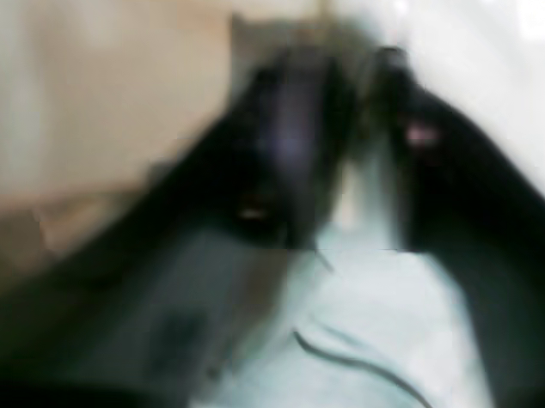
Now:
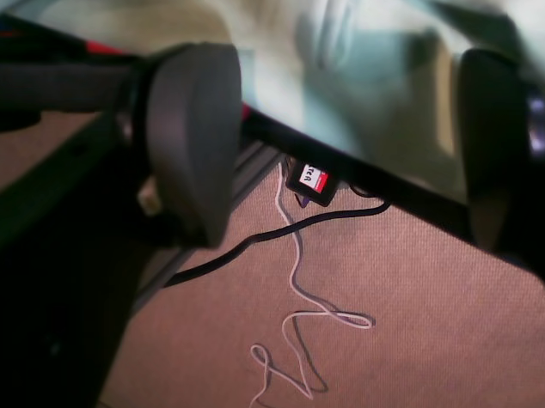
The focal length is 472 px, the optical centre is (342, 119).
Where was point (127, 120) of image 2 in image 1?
moved
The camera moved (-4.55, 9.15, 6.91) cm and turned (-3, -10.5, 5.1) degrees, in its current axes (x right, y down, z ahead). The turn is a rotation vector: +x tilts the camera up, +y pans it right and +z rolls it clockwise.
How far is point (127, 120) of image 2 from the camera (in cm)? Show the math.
In image 1: it moved, so can't triangulate
Estimated depth ≈ 7.9 cm
